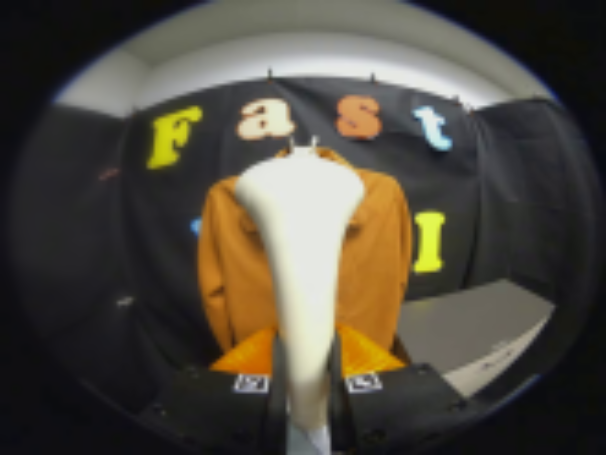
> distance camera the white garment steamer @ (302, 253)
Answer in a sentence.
The distance between the camera and the white garment steamer @ (302, 253) comes out to 0.11 metres.
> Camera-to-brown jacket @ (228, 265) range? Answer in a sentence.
As far as I can tell, the brown jacket @ (228, 265) is 0.36 metres from the camera.
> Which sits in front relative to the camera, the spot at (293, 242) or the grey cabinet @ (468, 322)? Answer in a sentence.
Depth-wise, of the spot at (293, 242) and the grey cabinet @ (468, 322), the nearer is the spot at (293, 242).
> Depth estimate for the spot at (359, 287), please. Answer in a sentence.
The spot at (359, 287) has a depth from the camera of 0.37 metres.
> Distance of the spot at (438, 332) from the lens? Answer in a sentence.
Seen from the camera, the spot at (438, 332) lies at a depth of 0.32 metres.
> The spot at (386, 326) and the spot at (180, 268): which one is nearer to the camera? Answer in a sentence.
Depth-wise, of the spot at (386, 326) and the spot at (180, 268), the nearer is the spot at (386, 326).
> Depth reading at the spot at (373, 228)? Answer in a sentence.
Seen from the camera, the spot at (373, 228) lies at a depth of 0.37 metres.
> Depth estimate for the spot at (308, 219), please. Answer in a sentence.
Seen from the camera, the spot at (308, 219) lies at a depth of 0.11 metres.
